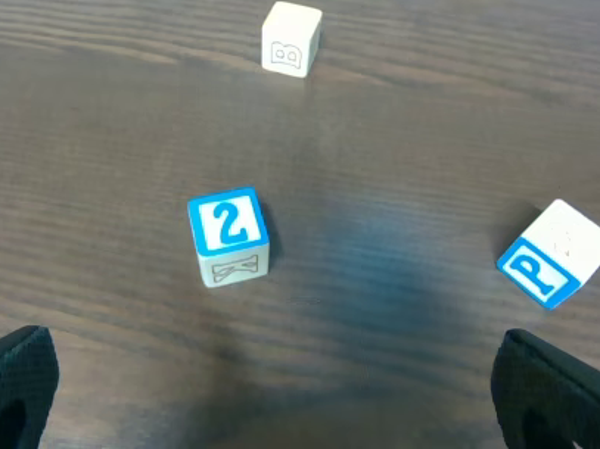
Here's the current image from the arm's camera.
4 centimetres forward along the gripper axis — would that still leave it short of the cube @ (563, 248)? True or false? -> True.
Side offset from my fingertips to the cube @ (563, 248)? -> 12.4 centimetres to the right.
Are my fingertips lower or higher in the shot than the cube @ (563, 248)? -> Lower.
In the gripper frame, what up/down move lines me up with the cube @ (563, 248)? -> 3.9 centimetres down.
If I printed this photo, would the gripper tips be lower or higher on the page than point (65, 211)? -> Lower.
